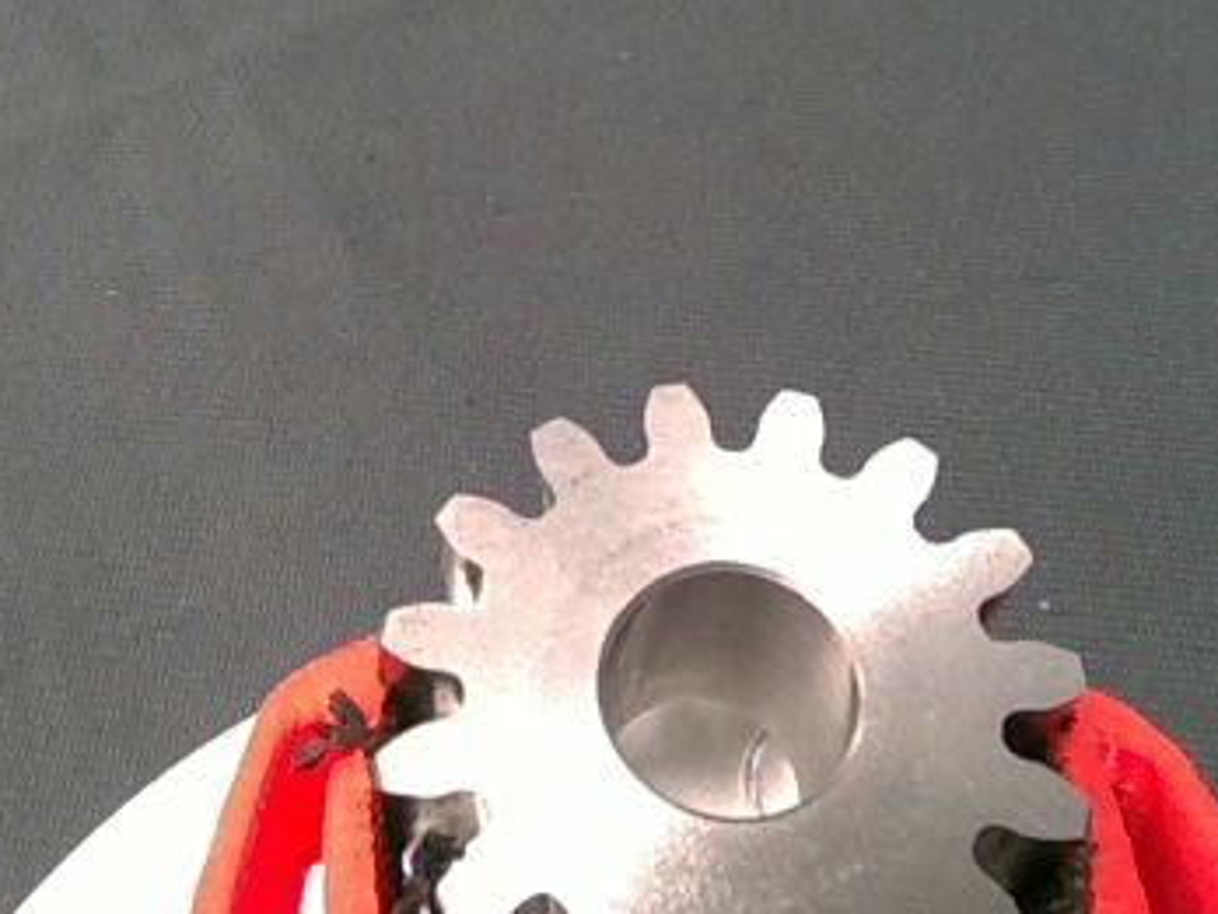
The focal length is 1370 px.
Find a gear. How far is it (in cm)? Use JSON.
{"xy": [733, 702], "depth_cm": 9.5}
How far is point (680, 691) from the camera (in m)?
0.095
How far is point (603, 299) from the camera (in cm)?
16.7
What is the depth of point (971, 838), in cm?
7.6
